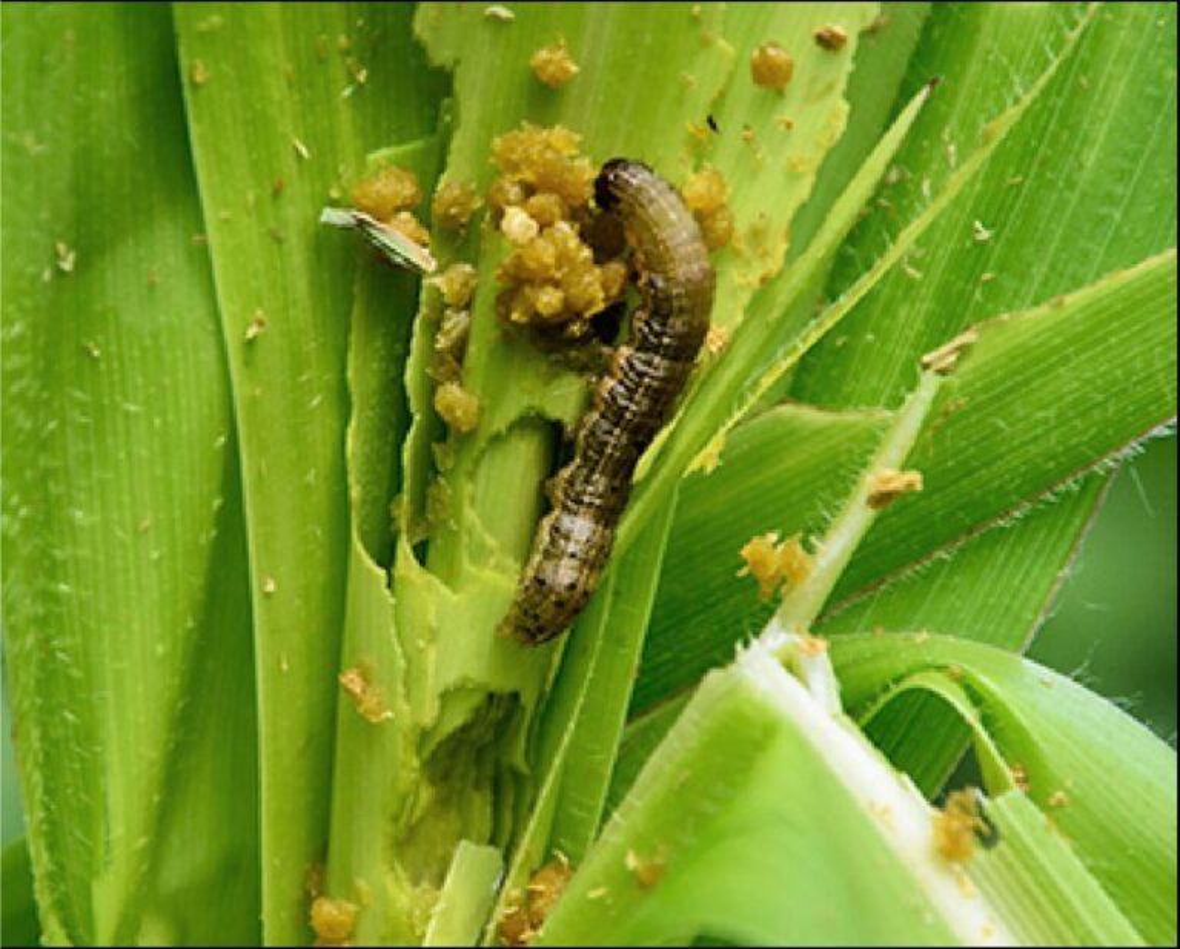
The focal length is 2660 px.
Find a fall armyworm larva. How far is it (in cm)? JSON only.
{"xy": [621, 398], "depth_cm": 17.9}
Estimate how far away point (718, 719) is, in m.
0.167
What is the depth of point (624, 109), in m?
0.179
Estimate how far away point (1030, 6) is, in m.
0.195
